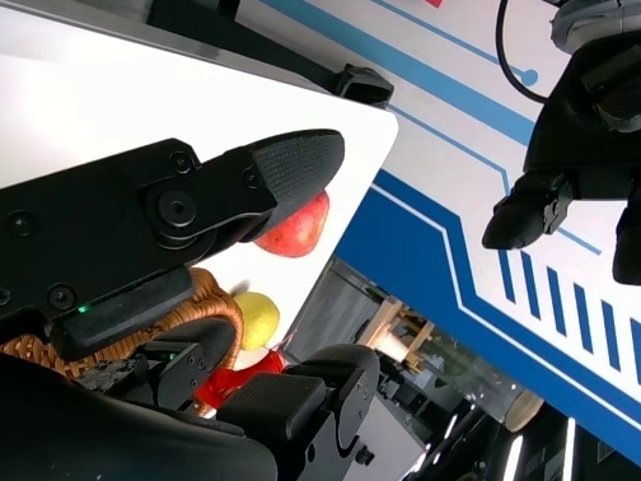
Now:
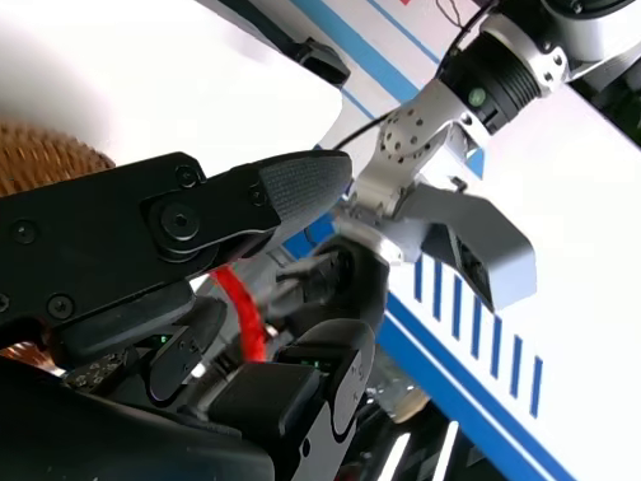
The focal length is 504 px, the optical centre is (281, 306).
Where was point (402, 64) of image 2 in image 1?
[446, 66]
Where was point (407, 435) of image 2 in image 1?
[520, 439]
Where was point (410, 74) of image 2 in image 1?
[456, 74]
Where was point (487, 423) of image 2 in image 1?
[618, 419]
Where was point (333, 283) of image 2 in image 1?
moved
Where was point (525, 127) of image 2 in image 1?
hidden
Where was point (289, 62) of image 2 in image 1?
[342, 101]
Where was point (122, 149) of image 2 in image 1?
hidden
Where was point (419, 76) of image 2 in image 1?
[466, 74]
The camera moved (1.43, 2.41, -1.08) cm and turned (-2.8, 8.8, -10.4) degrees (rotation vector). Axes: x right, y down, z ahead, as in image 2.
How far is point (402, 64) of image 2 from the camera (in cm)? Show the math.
In image 1: (446, 66)
Lens distortion: small
With the camera's turn undone = (446, 66) rotated by (2.8, -8.8, 10.4) degrees = (408, 73)
Parallax in y = 73 - 64 = 9 px, too small to triangulate
Depth by eye ≈ 108.4 cm
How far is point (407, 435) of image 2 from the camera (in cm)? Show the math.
In image 1: (520, 439)
Lens distortion: small
With the camera's turn undone = (520, 439) rotated by (2.8, -8.8, 10.4) degrees = (406, 438)
Parallax in y = 438 - 435 = 3 px, too small to triangulate
Depth by eye ≈ 531.7 cm
